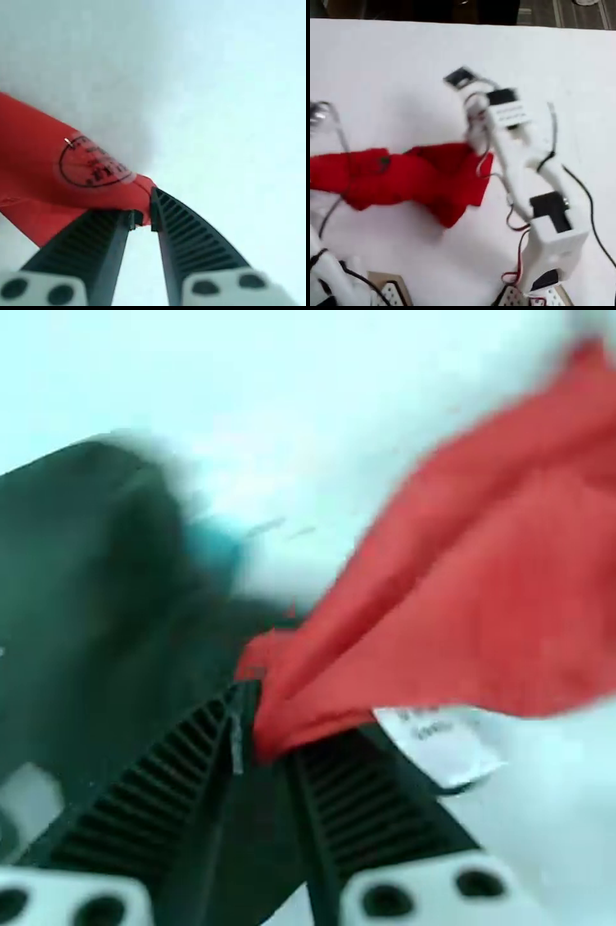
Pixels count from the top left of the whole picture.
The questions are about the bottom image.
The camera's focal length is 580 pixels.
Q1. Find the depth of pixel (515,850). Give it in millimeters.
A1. 226 millimeters

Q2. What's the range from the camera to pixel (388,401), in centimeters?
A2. 22.8 centimeters

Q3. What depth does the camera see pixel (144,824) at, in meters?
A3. 0.090 meters

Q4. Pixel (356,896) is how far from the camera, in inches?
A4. 2.9 inches

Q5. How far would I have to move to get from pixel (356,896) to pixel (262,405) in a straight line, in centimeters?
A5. 21.9 centimeters

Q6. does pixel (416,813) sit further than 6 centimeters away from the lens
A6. yes

